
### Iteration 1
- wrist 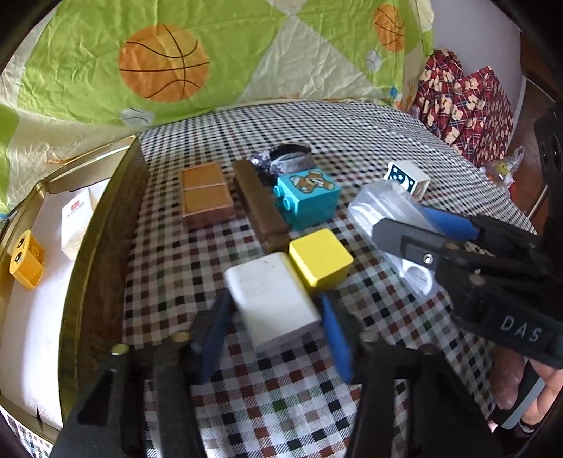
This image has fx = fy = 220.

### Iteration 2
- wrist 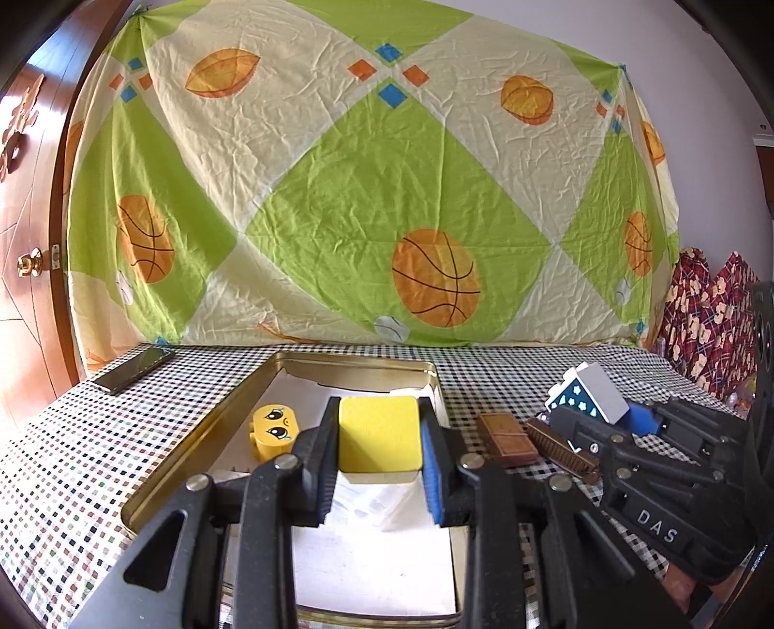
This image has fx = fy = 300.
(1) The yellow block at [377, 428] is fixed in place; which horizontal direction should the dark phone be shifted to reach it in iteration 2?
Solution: Right.
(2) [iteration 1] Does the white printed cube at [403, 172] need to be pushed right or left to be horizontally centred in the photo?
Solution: Left.
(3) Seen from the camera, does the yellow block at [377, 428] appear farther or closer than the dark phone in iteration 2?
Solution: Closer.
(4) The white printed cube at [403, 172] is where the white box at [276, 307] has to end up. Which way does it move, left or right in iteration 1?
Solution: Right.
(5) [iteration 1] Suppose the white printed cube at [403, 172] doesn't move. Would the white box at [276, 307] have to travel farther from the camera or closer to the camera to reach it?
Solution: Farther.
